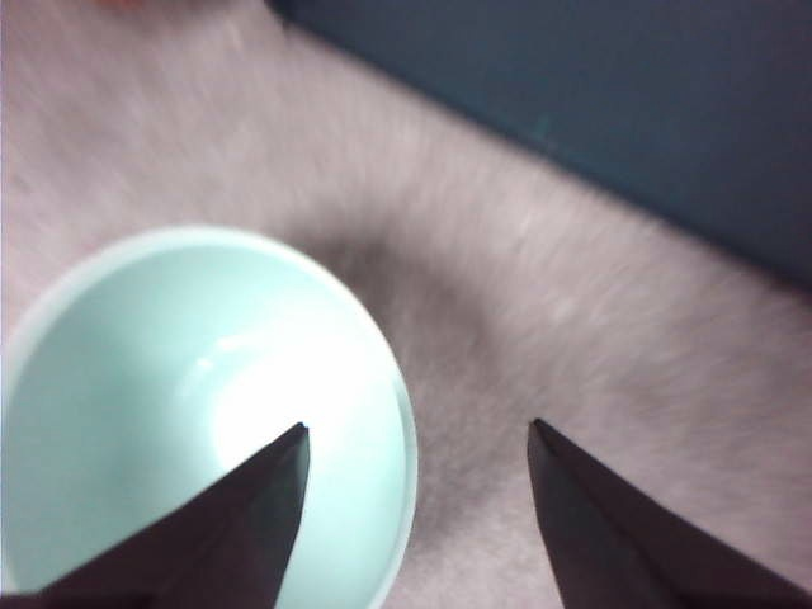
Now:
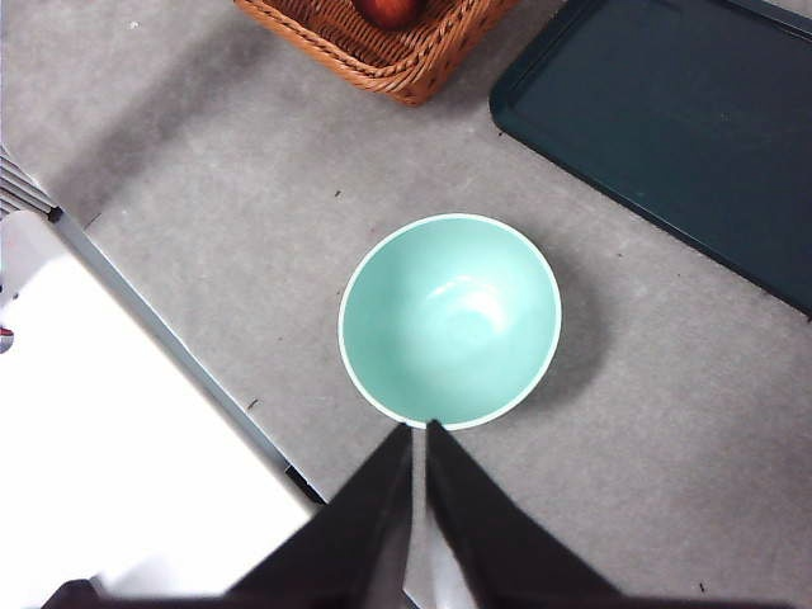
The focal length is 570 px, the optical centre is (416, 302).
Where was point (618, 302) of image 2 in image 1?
[527, 334]
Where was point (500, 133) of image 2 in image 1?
[287, 33]
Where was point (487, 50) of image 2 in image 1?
out of view
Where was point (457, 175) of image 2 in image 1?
[221, 124]
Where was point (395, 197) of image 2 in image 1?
[118, 178]
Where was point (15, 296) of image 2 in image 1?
out of view
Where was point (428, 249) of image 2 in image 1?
[160, 294]
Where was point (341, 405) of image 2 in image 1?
hidden
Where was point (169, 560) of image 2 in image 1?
out of view
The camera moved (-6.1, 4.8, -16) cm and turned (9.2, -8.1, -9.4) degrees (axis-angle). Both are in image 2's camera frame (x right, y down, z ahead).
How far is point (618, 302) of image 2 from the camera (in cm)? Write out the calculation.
Same point in image 1: (527, 334)
Lens distortion: small
With the camera's turn undone = (527, 334) rotated by (-9.2, 8.1, 9.4) degrees = (602, 456)
Shift in y = 456 - 302 = 154 px
Pixels from centre = 456 - 302 = 154 px
Depth = (focal length · move down - pixels from centre · move ahead) / shift = (570 · 4.8 - 154 · (-16)) / 154 = (2736 - (-2464)) / 154 = 5200 / 154 = 33.8 cm
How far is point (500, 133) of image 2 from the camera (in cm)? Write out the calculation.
Same point in image 1: (287, 33)
Lens distortion: small
With the camera's turn undone = (287, 33) rotated by (-9.2, 8.1, 9.4) degrees = (409, 131)
Shift in x = 409 - 500 = -91 px
Pixels from centre = 409 - 416 = -7 px
Depth = (focal length · move right - pixels from centre · move ahead) / shift = (570 · (-6.1) - (-7) · (-16)) / (-91) = (-3477 - 112) / (-91) = -3589 / (-91) = 39.4 cm
